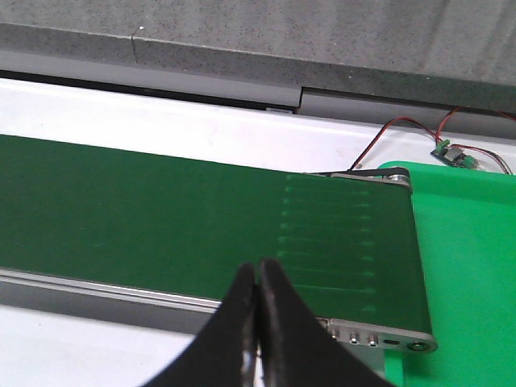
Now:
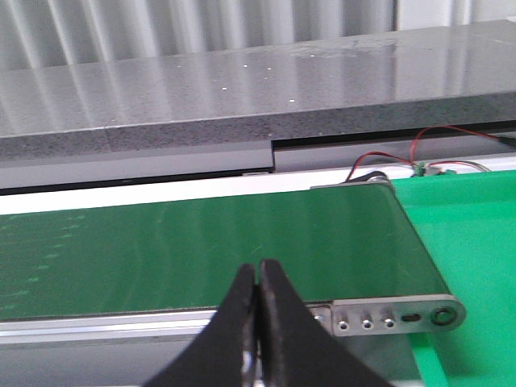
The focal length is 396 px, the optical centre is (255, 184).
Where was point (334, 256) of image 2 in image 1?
[340, 267]
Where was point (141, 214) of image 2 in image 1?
[167, 169]
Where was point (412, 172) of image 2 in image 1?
[434, 145]
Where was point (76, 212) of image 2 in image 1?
[104, 151]
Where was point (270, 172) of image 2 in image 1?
[294, 112]
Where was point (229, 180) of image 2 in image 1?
[252, 114]
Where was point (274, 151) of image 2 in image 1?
[303, 94]
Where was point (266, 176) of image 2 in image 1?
[289, 117]
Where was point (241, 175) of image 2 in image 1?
[264, 109]
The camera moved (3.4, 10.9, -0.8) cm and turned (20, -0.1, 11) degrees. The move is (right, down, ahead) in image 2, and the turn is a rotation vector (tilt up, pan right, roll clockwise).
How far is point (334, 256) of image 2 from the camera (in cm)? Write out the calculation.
In image 1: (340, 267)
Lens distortion: small
Without the rotation = (340, 267) rotated by (-20, 0.1, -11) degrees = (384, 407)
Parallax in y = 407 - 256 = 151 px
Pixels from centre = 407 - 184 = 223 px
Depth = (focal length · move down - pixels from centre · move ahead) / parallax = (396 · 10.9 - 223 · (-0.8)) / 151 = (4316.4 - (-178.4)) / 151 = 4494.8 / 151 = 29.8 cm
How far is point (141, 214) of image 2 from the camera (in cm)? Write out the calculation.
In image 1: (167, 169)
Lens distortion: small
Without the rotation = (167, 169) rotated by (-20, 0.1, -11) degrees = (175, 329)
Parallax in y = 329 - 214 = 115 px
Pixels from centre = 329 - 184 = 145 px
Depth = (focal length · move down - pixels from centre · move ahead) / parallax = (396 · 10.9 - 145 · (-0.8)) / 115 = (4316.4 - (-116)) / 115 = 4432.4 / 115 = 38.5 cm
